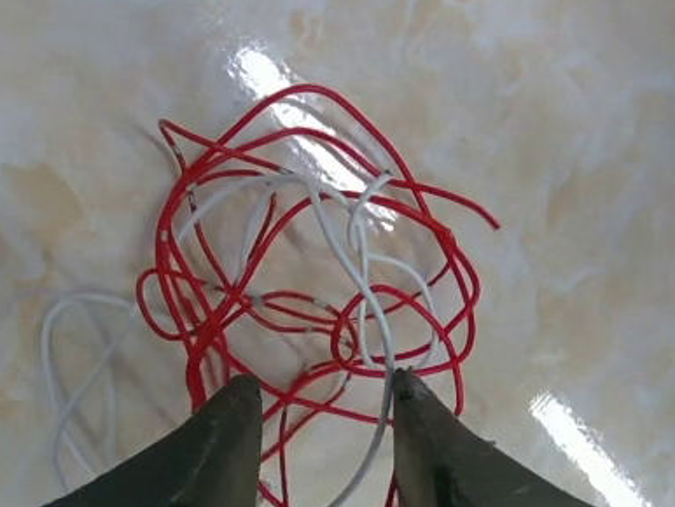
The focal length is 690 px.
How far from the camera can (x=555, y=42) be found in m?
0.205

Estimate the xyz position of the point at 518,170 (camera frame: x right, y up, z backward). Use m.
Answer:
(0.053, 0.024, -0.206)

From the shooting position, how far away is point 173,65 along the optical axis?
170mm

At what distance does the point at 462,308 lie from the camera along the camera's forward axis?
20.5 cm

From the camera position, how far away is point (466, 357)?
20.8 centimetres

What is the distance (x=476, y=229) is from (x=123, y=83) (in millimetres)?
105

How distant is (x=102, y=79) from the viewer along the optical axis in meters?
0.165

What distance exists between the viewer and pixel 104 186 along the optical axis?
0.168 meters

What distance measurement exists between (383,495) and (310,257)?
78mm

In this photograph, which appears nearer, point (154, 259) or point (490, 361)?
point (154, 259)

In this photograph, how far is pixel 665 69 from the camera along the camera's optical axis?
21.9 cm

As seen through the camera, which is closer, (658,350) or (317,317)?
(317,317)

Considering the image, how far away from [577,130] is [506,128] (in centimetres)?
2.5

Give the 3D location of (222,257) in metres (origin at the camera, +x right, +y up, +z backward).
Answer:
(-0.030, -0.001, -0.179)

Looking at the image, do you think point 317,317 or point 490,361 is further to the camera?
point 490,361

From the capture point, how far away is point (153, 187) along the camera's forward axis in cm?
17.2

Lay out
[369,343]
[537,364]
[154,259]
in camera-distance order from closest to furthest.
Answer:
1. [154,259]
2. [369,343]
3. [537,364]

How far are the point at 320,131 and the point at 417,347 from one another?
2.69 inches

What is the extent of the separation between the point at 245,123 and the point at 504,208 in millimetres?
81

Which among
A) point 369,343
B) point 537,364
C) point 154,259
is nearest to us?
point 154,259

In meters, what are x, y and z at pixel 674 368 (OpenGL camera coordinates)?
(0.117, -0.040, -0.236)

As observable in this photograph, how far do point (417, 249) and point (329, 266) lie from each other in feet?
0.088

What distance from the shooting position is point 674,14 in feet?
0.714
